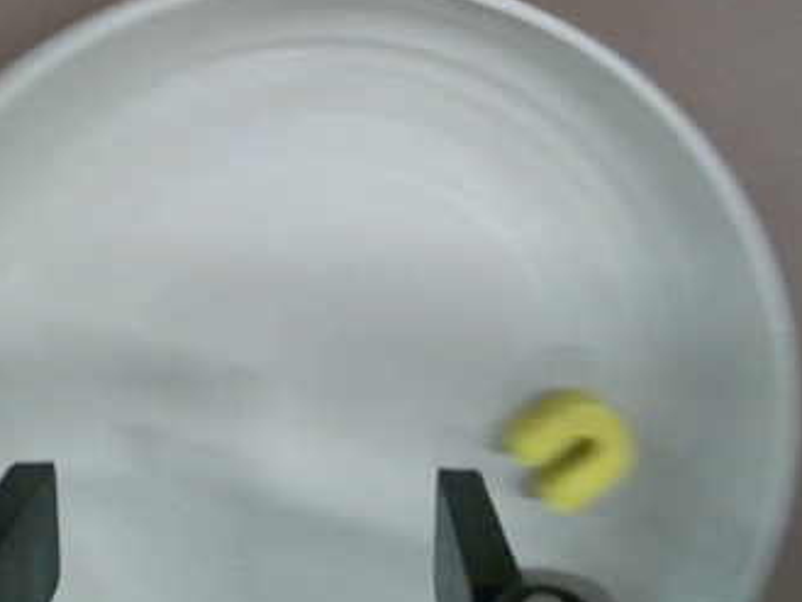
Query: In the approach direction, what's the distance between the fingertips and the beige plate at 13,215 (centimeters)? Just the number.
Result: 3.8
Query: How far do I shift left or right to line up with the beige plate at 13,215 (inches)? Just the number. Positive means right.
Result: -2.0
